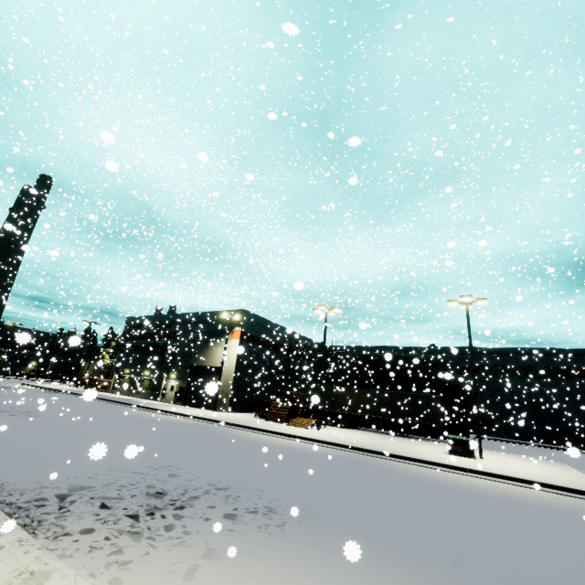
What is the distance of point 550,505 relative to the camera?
10359mm

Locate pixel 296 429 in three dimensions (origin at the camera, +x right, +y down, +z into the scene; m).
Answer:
(0.31, 10.34, 22.14)

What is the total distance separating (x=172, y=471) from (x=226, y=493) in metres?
2.56

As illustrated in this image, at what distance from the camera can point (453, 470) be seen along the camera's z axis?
14.2m

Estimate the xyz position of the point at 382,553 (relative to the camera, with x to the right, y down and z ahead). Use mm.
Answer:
(1769, 5127, 5746)

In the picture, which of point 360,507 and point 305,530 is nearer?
point 305,530

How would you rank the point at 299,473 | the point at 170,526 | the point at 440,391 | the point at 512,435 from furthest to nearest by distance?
the point at 512,435
the point at 440,391
the point at 299,473
the point at 170,526

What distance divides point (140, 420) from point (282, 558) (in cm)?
1802

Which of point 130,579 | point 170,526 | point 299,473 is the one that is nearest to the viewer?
point 130,579

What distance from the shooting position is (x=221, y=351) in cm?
3297

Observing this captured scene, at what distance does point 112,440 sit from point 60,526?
8.76m

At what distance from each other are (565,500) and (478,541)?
25.8ft

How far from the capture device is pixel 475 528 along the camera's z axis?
7.50 m

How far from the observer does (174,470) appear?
9.66m

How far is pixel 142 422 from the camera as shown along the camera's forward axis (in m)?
18.9

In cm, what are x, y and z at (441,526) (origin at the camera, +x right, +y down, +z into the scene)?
(375, 591, 738)

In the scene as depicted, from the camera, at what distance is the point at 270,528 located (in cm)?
628

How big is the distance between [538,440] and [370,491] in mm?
36854

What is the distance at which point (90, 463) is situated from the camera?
9352mm

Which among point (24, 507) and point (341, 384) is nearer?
point (24, 507)

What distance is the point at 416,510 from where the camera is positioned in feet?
27.4

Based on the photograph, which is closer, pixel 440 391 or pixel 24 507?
pixel 24 507

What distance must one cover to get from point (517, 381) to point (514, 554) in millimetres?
38159
